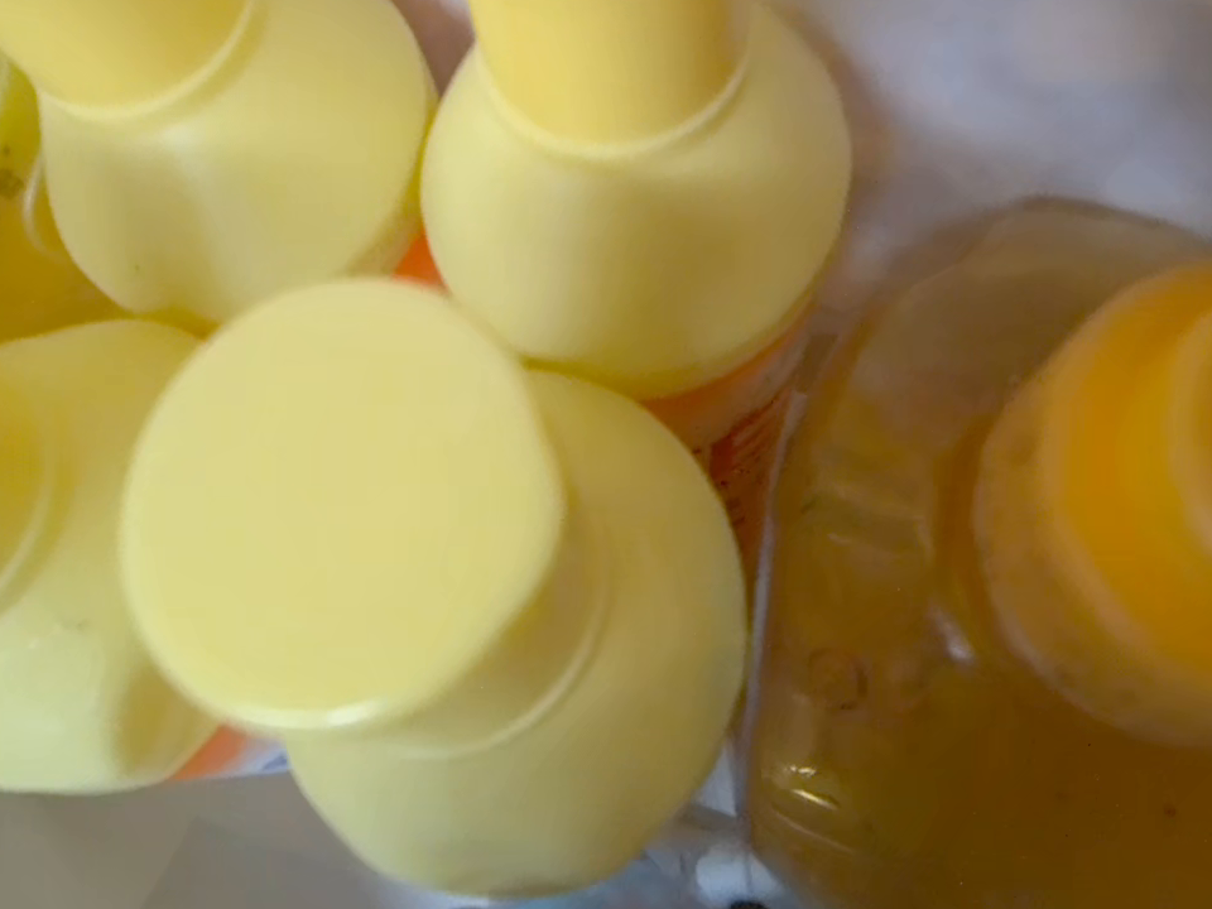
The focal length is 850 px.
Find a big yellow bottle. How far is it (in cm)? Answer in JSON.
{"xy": [639, 163], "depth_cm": 8.4}
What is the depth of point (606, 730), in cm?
7.3
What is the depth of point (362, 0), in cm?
10.6
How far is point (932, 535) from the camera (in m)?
0.088
